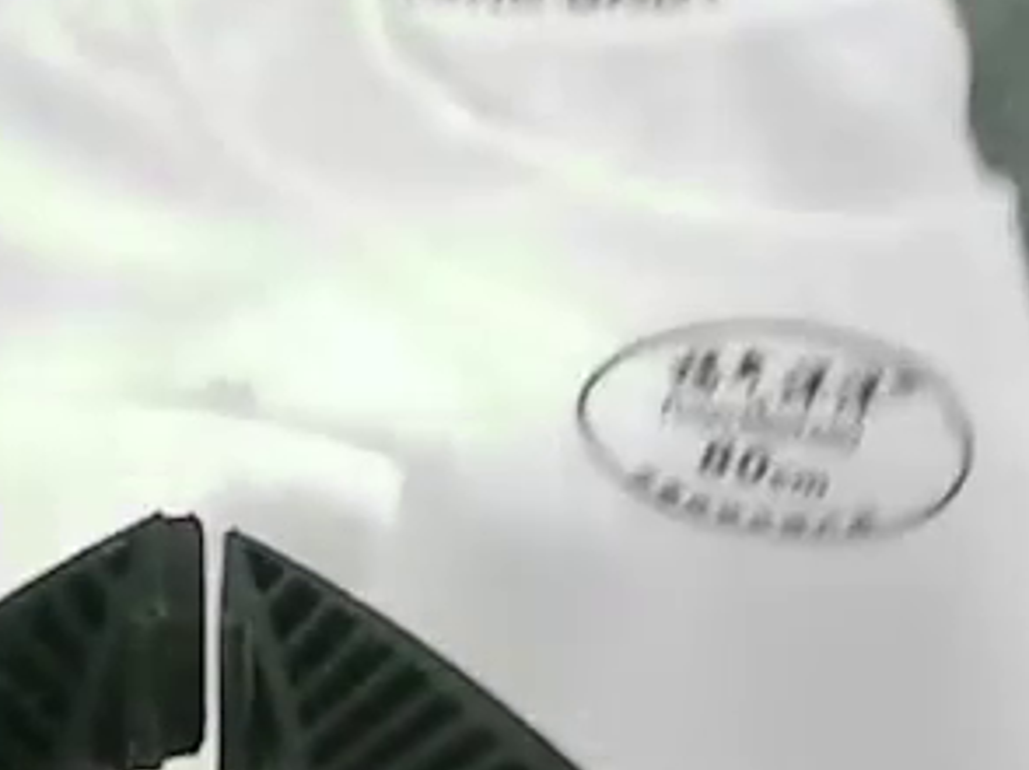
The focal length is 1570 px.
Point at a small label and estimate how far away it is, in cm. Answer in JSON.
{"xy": [754, 428], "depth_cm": 14.5}
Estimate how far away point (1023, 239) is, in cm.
15.7
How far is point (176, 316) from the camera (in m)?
0.142
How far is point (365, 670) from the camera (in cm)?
11.4
